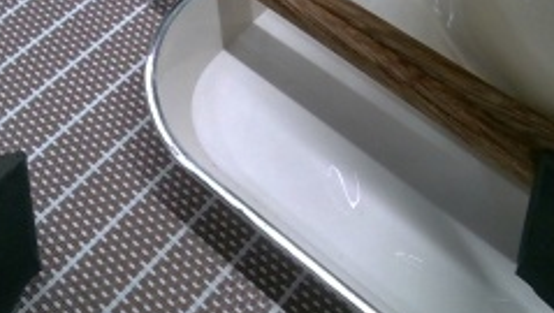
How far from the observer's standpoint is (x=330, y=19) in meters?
0.11

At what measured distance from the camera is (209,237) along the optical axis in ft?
0.36

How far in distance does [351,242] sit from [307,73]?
0.04m

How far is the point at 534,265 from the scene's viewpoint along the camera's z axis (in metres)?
0.09

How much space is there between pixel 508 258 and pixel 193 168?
7.0 centimetres

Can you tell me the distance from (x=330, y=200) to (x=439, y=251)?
0.083 feet

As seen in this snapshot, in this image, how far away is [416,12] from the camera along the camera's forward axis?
0.14 metres

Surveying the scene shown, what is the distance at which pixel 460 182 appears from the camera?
0.12 meters

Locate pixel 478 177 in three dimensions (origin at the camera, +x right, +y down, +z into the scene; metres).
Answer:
(0.046, 0.005, 0.120)

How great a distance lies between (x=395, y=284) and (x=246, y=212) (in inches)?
1.47

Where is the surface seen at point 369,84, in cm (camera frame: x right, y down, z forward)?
(2.3, -1.8, 12.7)

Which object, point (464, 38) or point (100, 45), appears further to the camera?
point (100, 45)

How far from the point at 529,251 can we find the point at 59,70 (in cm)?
10.9

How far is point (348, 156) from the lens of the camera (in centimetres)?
11.9

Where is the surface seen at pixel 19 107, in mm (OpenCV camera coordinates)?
(-63, -12, 117)

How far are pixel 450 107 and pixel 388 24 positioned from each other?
0.071 feet

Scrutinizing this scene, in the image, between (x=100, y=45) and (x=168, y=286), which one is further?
(x=100, y=45)

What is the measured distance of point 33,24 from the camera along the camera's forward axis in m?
0.13

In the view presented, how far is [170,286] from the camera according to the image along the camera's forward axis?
0.342 feet

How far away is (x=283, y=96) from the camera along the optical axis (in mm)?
124
